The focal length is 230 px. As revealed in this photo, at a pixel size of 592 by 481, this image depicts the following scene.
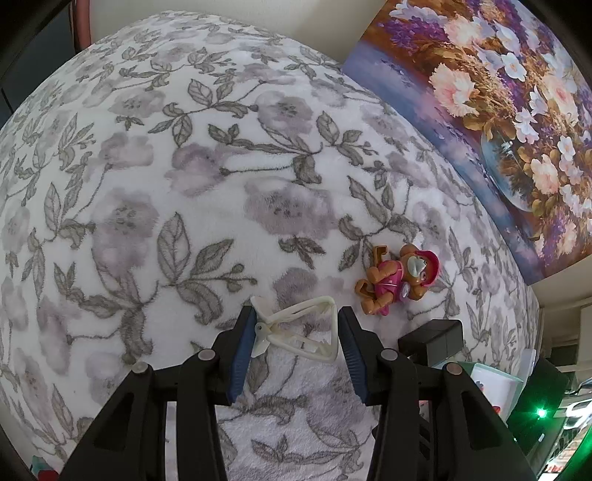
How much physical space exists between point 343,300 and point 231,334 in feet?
0.355

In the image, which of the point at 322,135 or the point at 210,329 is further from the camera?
the point at 322,135

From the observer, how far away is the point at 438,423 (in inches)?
1.87

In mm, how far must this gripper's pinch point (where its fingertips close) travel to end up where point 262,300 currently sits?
28

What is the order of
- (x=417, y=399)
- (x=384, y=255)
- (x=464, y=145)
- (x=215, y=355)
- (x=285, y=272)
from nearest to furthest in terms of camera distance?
(x=417, y=399) < (x=215, y=355) < (x=285, y=272) < (x=384, y=255) < (x=464, y=145)

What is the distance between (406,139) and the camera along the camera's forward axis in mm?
258

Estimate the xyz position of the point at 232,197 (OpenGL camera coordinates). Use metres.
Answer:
(-0.049, 0.045, -0.168)

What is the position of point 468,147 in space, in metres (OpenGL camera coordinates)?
(0.268, 0.166, -0.246)

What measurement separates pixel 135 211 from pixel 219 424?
172mm

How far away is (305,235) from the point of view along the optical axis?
179mm

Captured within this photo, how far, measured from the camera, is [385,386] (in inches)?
2.48

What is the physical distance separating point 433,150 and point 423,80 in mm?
112

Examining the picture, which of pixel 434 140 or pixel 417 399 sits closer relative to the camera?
pixel 417 399

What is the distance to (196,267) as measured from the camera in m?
0.149

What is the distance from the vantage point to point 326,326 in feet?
0.545

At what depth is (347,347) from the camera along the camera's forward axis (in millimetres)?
95

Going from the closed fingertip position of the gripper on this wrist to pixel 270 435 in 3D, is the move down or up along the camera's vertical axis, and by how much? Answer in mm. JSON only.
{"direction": "down", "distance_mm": 103}

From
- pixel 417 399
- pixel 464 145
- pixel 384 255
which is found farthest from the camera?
pixel 464 145

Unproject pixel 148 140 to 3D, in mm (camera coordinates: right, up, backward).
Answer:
(-134, 104, -157)

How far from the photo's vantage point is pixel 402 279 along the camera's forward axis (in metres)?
0.173

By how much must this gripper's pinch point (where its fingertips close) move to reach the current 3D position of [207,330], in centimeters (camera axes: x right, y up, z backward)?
(-5.9, -1.7, -1.0)

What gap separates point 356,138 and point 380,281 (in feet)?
0.529

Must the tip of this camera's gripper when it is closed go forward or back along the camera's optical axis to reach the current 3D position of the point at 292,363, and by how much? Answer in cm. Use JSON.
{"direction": "forward", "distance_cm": 2.2}

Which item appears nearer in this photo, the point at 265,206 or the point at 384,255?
the point at 265,206

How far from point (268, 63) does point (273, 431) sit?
0.405 metres

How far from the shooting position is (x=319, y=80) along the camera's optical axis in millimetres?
241

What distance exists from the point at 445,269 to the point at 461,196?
141 mm
